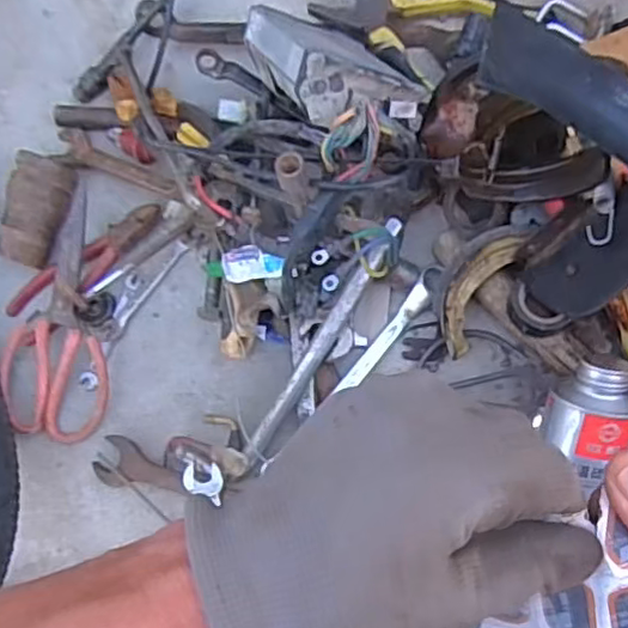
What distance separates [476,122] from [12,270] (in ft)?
1.383

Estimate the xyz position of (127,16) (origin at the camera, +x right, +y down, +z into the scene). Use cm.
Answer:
(-15.5, -24.4, 67.2)

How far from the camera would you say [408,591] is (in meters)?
0.201

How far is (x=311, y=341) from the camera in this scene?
0.566m

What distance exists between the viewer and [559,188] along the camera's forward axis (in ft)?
1.634

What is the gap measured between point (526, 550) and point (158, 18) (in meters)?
0.574

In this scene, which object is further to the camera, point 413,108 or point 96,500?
point 96,500

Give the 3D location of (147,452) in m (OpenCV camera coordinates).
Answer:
(-0.137, 0.118, 0.586)

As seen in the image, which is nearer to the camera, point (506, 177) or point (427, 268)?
point (506, 177)

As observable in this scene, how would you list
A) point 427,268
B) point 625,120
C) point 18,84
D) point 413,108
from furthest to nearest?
point 18,84
point 427,268
point 413,108
point 625,120

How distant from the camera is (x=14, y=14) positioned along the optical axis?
0.695 m

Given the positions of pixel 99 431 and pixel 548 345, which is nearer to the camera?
pixel 548 345

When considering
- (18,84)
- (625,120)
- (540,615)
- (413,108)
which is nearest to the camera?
(540,615)

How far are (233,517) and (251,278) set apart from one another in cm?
33.7

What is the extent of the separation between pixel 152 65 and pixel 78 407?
293 millimetres

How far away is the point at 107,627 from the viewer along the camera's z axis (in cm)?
22.1

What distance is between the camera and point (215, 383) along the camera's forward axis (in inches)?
23.37

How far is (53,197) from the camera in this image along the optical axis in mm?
618

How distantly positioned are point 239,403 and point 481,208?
0.819ft

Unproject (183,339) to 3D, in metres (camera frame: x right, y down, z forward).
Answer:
(-0.108, 0.026, 0.610)

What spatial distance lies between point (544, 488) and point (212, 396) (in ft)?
1.351

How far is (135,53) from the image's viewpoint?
653mm

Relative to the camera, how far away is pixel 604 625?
23.7 centimetres
